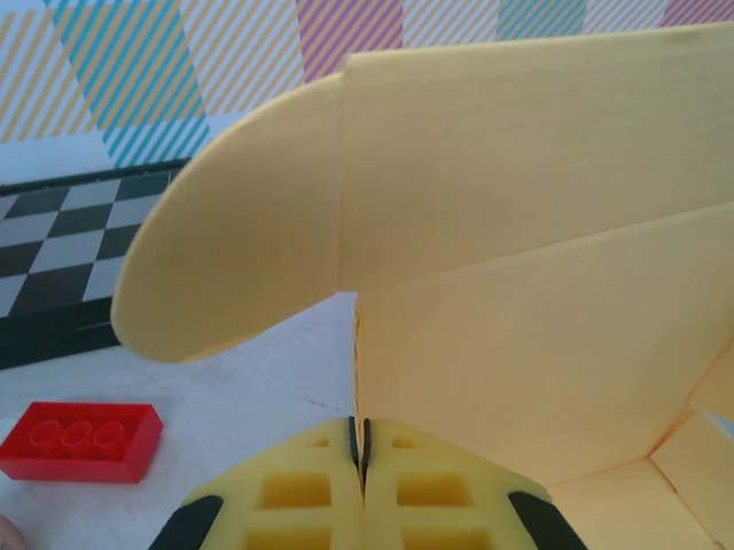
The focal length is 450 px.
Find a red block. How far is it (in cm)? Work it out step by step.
Location: (60, 441)
Edges: (79, 481), (82, 404)
Size in pixels = sqrt((82 - 79)^2 + (481 - 404)^2) = 77 px
Real size: about 3.6 cm
Depth = focal length * real size / size in pixels = 450 * 3.6 / 77 = 21.0 cm
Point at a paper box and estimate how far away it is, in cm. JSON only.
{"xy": [521, 201], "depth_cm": 7.6}
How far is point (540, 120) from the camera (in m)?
0.07
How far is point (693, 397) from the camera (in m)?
0.16
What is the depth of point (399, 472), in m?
0.07
